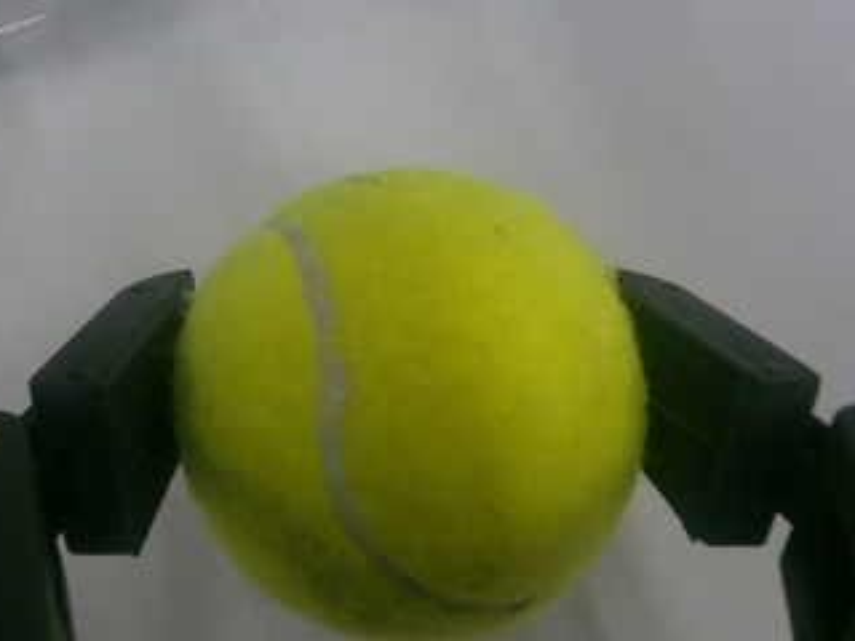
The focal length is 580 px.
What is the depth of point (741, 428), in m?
0.069
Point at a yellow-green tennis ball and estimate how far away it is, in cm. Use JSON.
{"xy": [412, 391], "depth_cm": 6.3}
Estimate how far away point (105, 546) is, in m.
0.074
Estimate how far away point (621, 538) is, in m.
0.114
